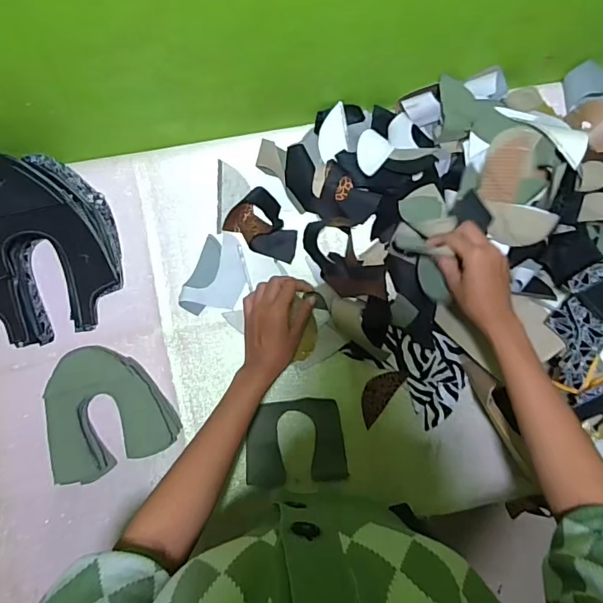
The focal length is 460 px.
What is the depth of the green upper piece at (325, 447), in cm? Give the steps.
Edges: (246, 443), (345, 443)
Real size ≈ 14.2 cm
Apparent size = 345 - 246 = 99 px
Depth = focal length * real size / apparent size = 460 * 14.2 / 99 = 66.0 cm
